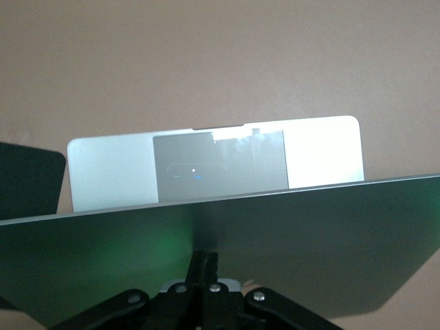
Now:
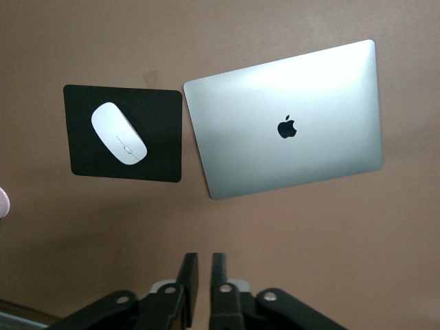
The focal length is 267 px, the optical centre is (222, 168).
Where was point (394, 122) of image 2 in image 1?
hidden
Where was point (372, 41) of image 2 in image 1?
[355, 118]
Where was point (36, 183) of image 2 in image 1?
out of view
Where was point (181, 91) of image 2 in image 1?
[65, 153]
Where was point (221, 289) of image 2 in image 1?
on the gripper
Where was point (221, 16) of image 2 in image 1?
[146, 56]
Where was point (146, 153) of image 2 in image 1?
out of view
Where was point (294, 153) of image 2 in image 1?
hidden
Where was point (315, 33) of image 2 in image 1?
[279, 98]
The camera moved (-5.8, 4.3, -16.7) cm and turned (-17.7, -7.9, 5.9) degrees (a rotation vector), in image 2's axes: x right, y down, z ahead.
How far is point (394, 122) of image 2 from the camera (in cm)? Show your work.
Same point in image 1: hidden, so can't triangulate
Estimated depth ≈ 43.5 cm
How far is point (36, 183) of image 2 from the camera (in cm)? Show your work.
Same point in image 1: out of view, so can't triangulate
Estimated depth ≈ 50.4 cm
